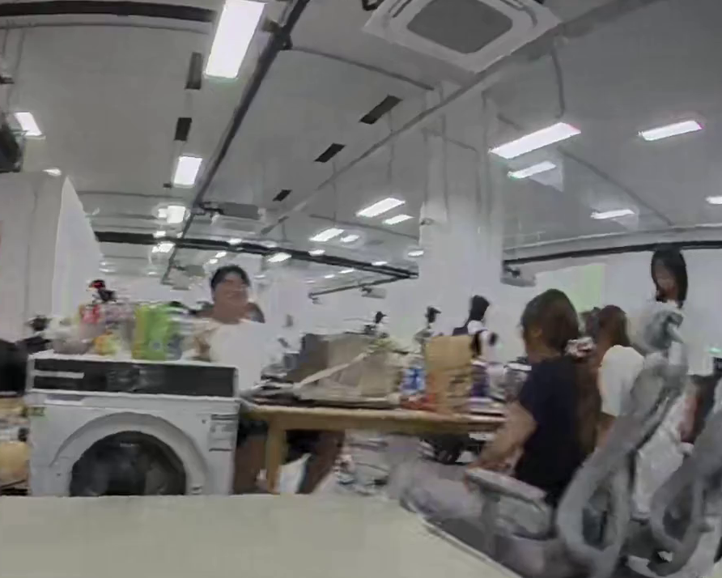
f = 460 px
depth from camera for the spot at pixel <146, 167>
Answer in centimeters. 759
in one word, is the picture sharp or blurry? blurry
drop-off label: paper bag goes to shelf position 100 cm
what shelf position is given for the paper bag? 100 cm
what depth is the washing machine at <133, 428> at
Answer in centimeters. 106
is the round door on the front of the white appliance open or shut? it looks shut
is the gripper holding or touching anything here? no, there's no gripper in view and nothing looks held.
